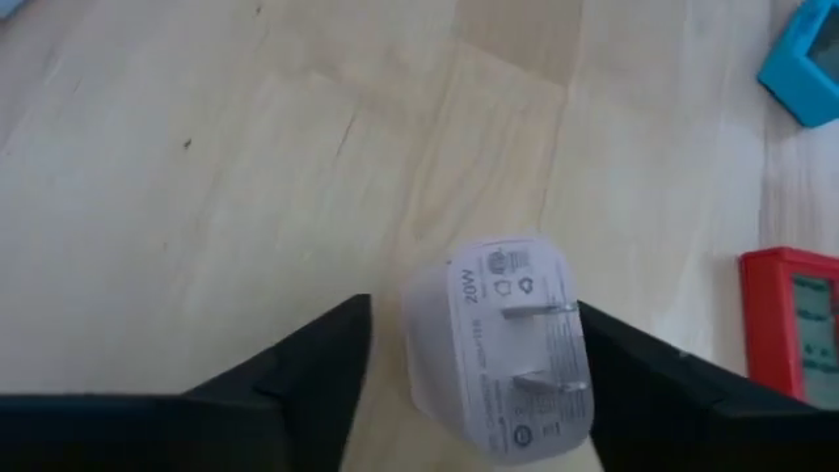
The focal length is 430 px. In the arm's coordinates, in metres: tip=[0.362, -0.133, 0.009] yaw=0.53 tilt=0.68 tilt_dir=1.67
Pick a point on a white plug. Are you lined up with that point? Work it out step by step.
White plug: pixel (505, 345)
Going straight down, the gripper lands at: (462, 314)
Offset right in the image: about -0.005 m (measured in the arm's xy plane; from this camera angle, the point appears right of the landing spot)
Offset up in the image: about -0.008 m
Image right, in the arm's axes = (cos(yaw), sin(yaw)) = (cos(0.53), sin(0.53)) = (0.863, 0.506)
Image up, in the arm's axes = (-sin(yaw), cos(yaw)) = (-0.506, 0.863)
Move = offset right * image right + offset up * image up = -0.005 * (0.863, 0.506) + (-0.008) * (-0.506, 0.863) = (0.000, -0.009) m
Target = tip + move = (0.362, -0.133) + (0.000, -0.009) = (0.362, -0.142) m
Distance to move = sqrt(0.000^2 + (-0.009)^2) = 0.009 m
Lined up (within 0.02 m)? 0.009 < 0.02, so yes
